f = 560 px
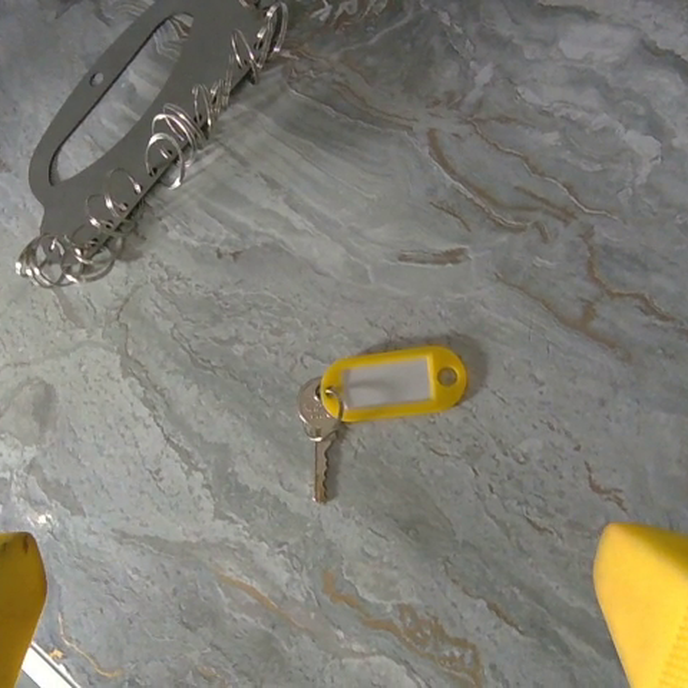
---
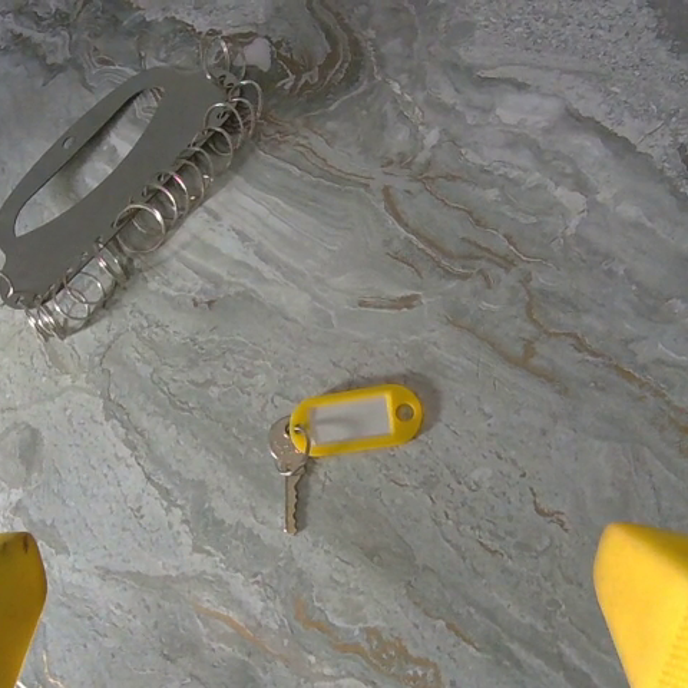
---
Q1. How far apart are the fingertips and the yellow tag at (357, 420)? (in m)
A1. roughly 0.110 meters

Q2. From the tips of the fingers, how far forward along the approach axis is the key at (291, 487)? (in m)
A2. roughly 0.093 meters

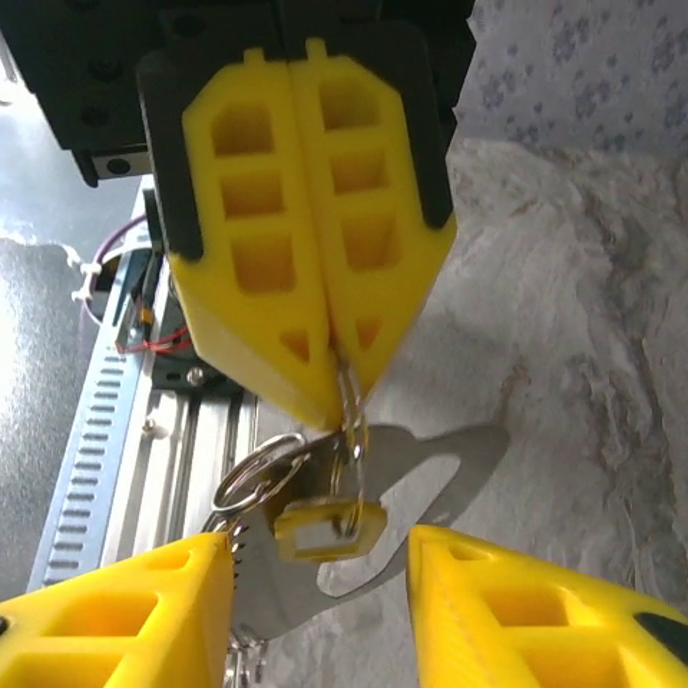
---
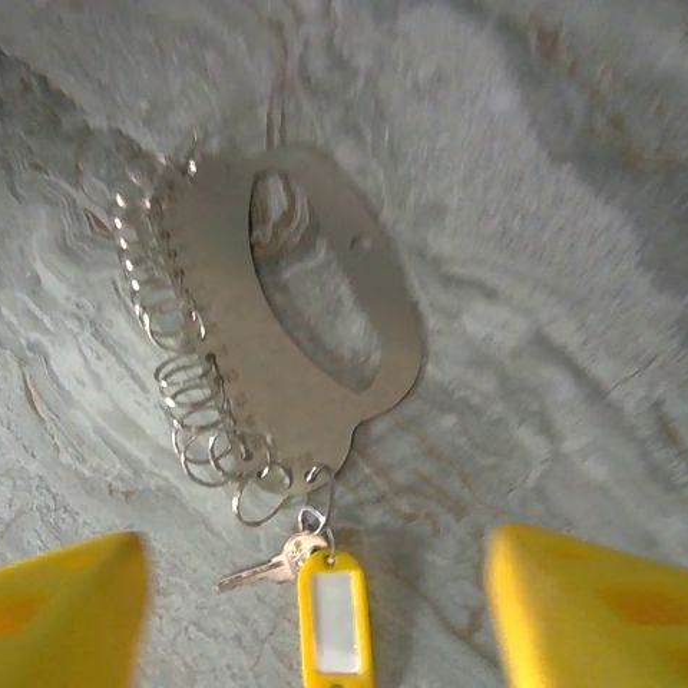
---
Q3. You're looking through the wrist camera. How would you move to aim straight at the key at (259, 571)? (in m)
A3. 0.020 meters left; 0.078 meters down

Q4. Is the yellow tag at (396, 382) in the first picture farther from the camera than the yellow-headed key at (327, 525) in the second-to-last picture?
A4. yes

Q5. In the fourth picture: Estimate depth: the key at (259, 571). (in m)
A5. roughly 0.189 meters

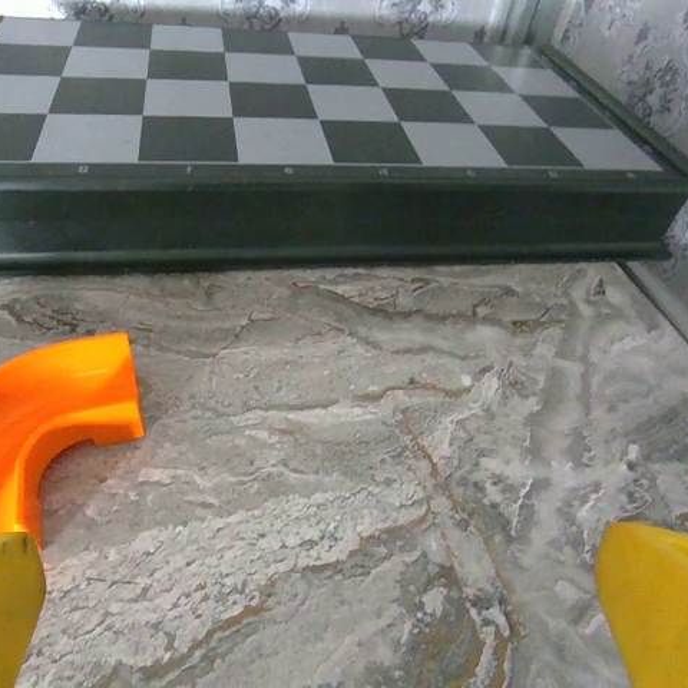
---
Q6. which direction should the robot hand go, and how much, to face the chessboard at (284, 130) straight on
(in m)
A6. 0.014 meters left; 0.052 meters up

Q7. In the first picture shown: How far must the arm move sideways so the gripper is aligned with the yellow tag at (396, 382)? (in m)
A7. 0.027 meters right

